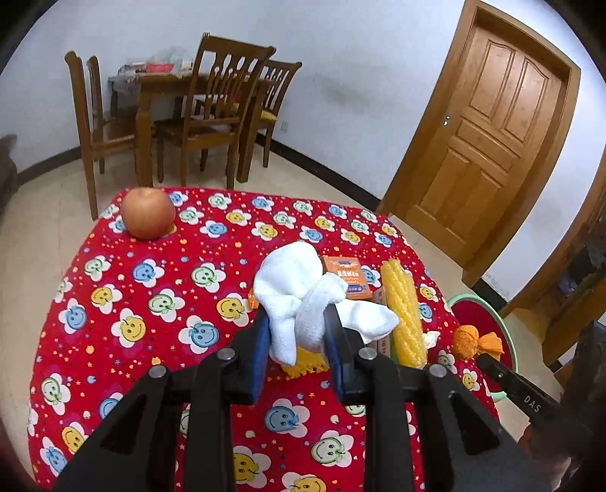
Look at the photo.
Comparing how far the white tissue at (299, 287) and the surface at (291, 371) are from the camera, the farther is the surface at (291, 371).
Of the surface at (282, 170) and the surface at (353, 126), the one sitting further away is the surface at (282, 170).
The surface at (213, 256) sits 10.7 inches from the camera.
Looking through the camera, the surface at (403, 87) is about 47.7 inches away.
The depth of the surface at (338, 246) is 14.1 inches.
